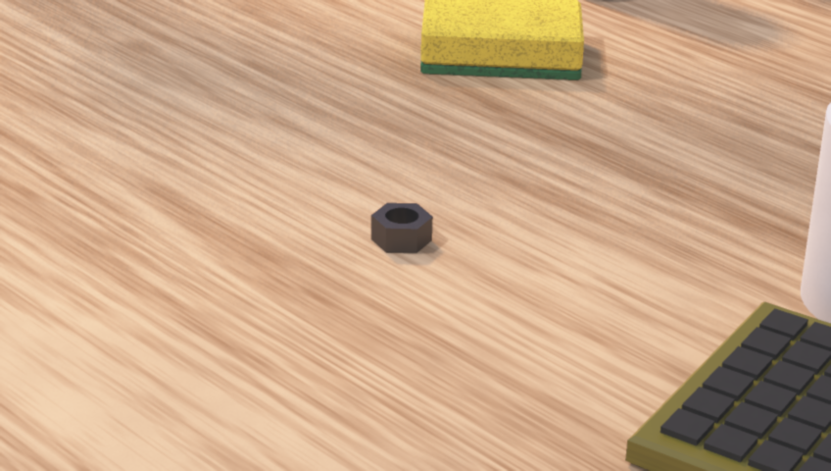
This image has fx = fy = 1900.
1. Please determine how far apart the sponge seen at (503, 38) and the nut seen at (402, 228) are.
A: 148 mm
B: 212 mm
B
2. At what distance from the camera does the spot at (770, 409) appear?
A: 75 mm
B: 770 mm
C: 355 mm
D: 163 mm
B
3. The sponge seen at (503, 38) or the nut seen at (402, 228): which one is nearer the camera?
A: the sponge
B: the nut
B
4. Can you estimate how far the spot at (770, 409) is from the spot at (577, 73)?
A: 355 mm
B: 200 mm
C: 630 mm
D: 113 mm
A
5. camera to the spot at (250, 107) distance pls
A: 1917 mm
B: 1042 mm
B
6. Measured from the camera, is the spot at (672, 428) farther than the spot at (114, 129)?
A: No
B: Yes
A
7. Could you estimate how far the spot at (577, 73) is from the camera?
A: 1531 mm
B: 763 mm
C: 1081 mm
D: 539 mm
C
